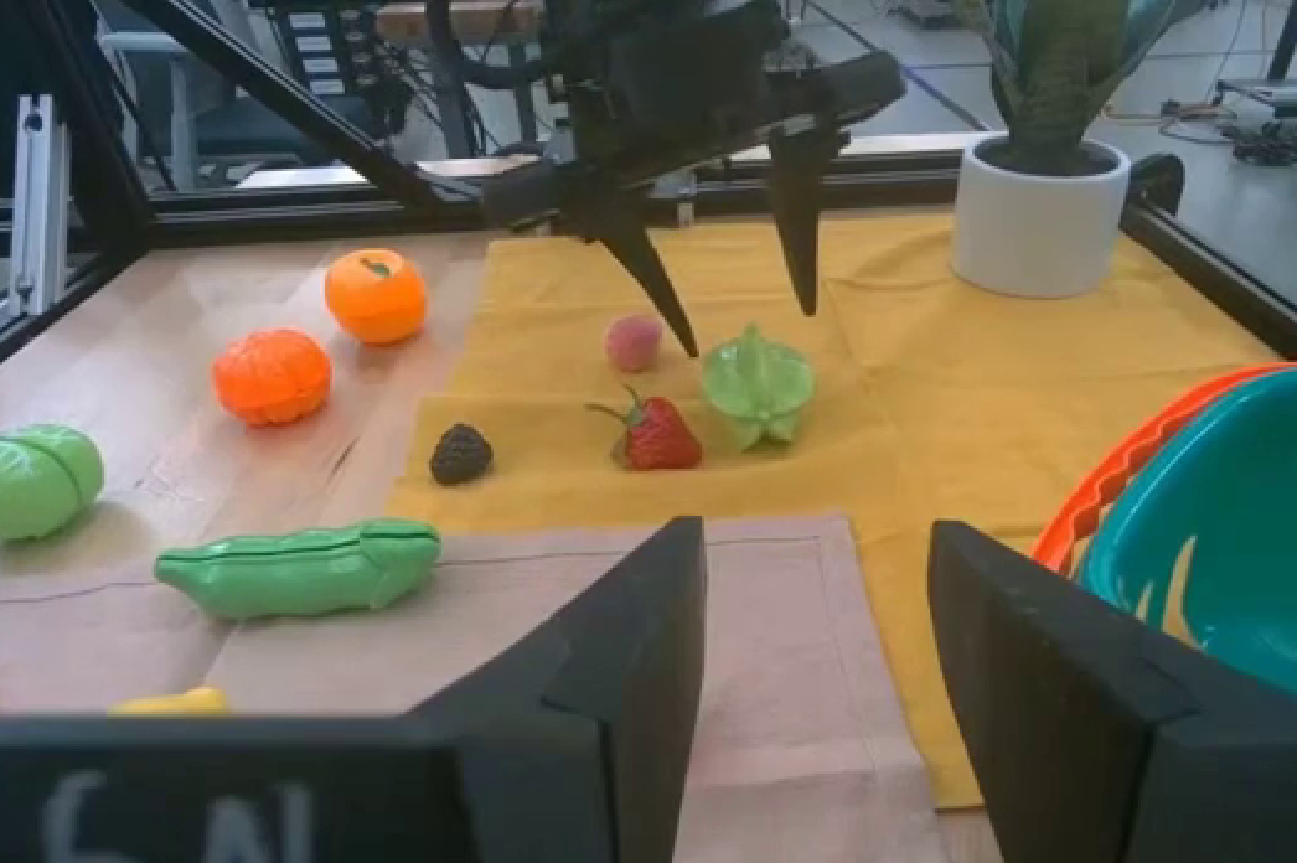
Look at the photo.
- Is the green vegetable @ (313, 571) small enough across to fit between gripper fingers set to 2.6 inches? True or false?
= true
- When the green vegetable is moved to the fruit @ (655, 445), does it go right or left in the photo?
= right
- As the camera sees it, how much left or right, up or down, and forward or back does the green vegetable @ (313, 571) need to travel to get to the dark berry @ (462, 455)? [inches]
= right 1.1, up 1.6 and forward 2.8
